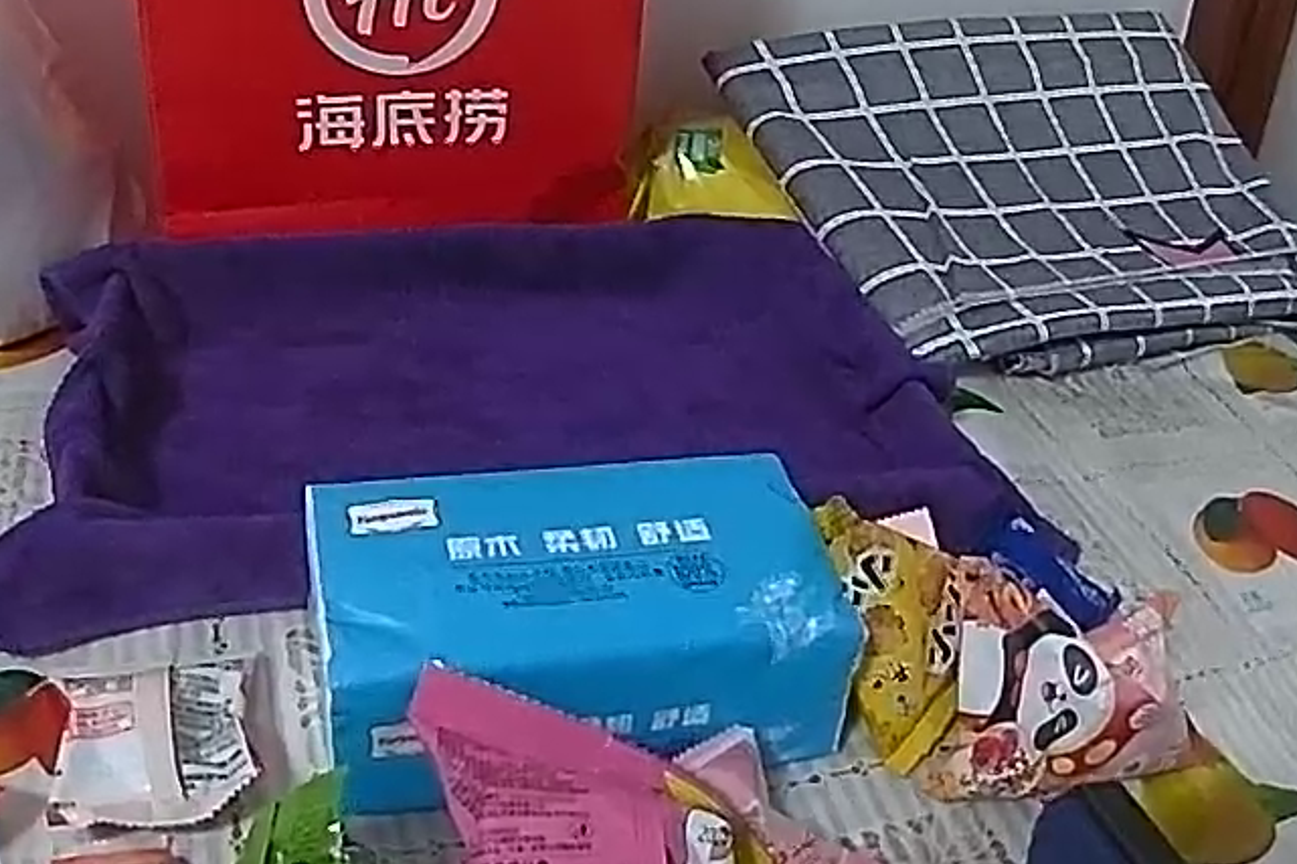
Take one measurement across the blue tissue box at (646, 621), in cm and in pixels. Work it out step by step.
True size: about 14.9 cm
Edge pixels: (326, 652), (848, 603)
Size in the image = sqrt((848 - 326)^2 + (652 - 603)^2) = 524 px
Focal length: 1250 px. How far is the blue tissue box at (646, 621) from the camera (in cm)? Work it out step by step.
Distance = focal length * true size / size in the image = 1250 * 14.9 / 524 = 35.5 cm
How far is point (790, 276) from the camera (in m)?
0.576
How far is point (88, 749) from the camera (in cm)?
34.5
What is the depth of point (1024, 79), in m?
0.671
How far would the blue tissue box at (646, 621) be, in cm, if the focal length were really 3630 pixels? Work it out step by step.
Distance = focal length * true size / size in the image = 3630 * 14.9 / 524 = 103.2 cm
